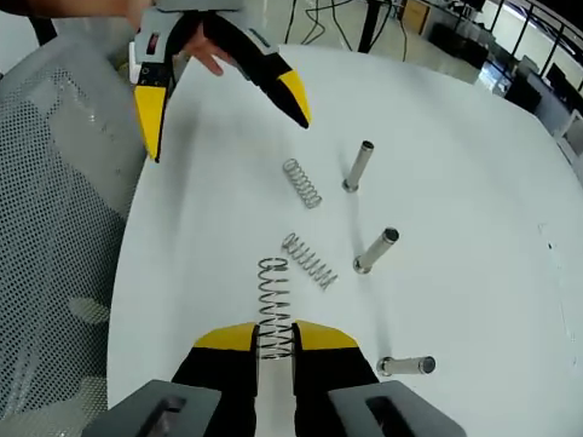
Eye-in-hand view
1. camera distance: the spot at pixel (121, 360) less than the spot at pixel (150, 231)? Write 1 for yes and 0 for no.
1
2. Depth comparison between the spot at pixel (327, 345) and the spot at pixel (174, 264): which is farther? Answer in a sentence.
The spot at pixel (174, 264) is further.
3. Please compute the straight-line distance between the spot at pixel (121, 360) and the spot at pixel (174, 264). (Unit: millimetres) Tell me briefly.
Close to 93 millimeters.
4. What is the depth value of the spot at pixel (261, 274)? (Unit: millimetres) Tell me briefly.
Estimated at 195 millimeters.
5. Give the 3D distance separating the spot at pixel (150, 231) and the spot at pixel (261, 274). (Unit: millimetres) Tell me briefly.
Close to 105 millimeters.
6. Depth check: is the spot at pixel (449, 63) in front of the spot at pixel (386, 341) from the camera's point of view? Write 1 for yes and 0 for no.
0
